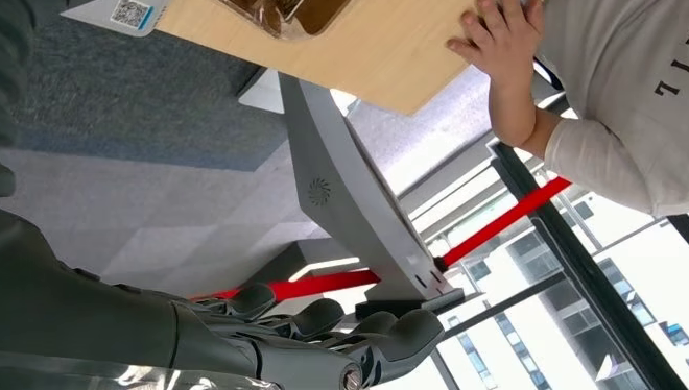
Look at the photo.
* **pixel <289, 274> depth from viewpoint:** 3.63 m
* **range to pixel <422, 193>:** 3.92 m
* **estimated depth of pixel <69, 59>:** 1.27 m
